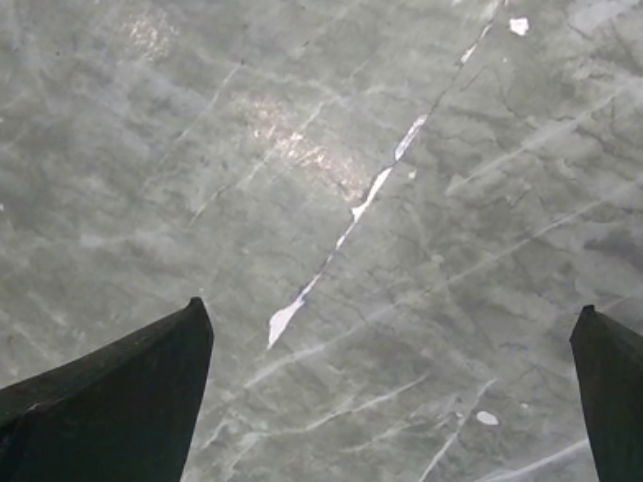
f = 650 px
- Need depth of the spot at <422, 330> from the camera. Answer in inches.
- 9.4 in
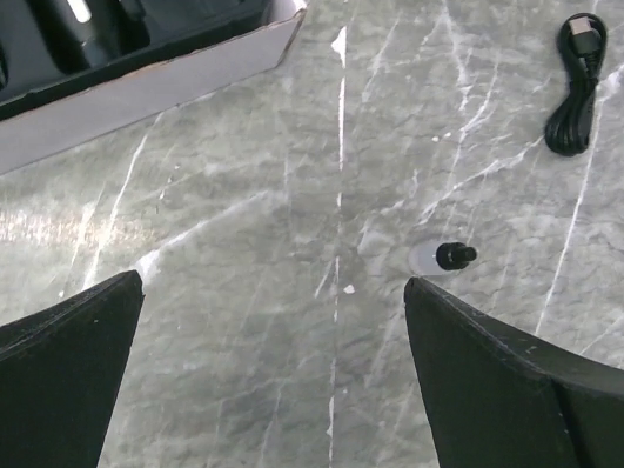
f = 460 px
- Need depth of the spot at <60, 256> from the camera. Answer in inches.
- 9.5 in
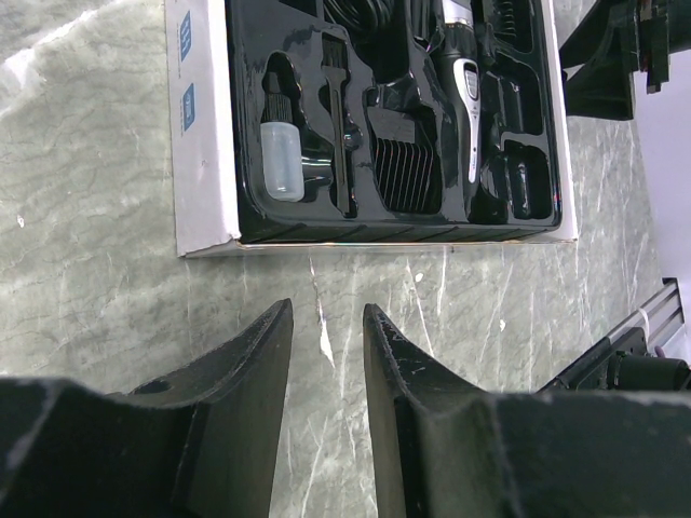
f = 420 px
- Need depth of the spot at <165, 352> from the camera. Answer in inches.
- 7.4 in
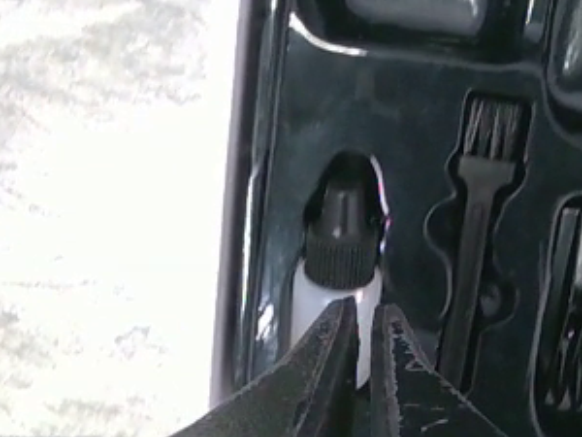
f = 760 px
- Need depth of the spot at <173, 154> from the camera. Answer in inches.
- 9.2 in
